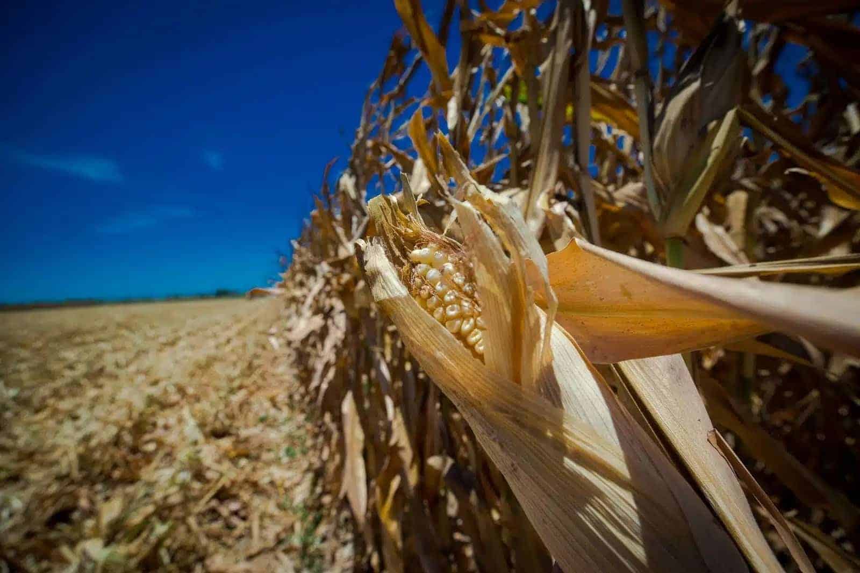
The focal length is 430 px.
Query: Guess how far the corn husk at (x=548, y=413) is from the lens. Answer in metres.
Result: 0.198m
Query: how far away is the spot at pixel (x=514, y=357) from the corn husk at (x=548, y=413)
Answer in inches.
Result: 1.1in
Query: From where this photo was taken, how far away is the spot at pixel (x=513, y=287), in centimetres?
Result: 20.2cm
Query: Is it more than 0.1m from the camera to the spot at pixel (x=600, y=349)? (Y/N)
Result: Y
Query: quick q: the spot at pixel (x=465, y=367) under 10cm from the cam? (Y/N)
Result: N
